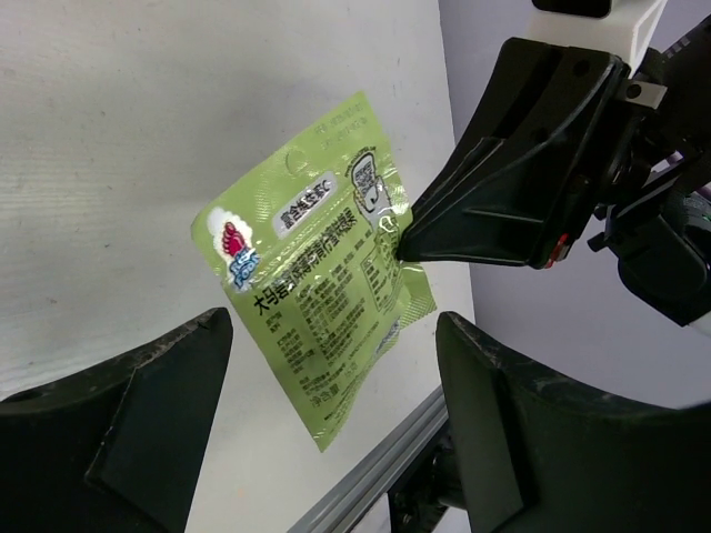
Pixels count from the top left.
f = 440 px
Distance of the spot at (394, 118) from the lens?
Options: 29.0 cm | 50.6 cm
50.6 cm
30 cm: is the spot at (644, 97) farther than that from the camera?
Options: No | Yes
No
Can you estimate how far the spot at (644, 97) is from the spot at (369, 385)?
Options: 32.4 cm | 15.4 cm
32.4 cm
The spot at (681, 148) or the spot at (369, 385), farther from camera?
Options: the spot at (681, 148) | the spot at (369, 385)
the spot at (369, 385)
